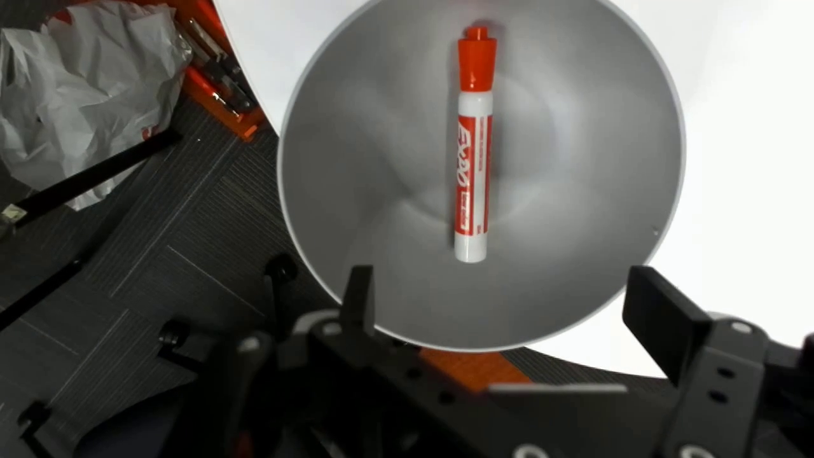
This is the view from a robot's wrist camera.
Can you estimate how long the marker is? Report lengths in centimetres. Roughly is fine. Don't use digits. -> twelve centimetres
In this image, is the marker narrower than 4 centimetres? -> yes
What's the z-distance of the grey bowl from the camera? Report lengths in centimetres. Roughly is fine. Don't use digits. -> twenty-five centimetres
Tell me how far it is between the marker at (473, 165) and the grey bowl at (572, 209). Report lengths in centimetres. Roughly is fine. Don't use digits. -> six centimetres
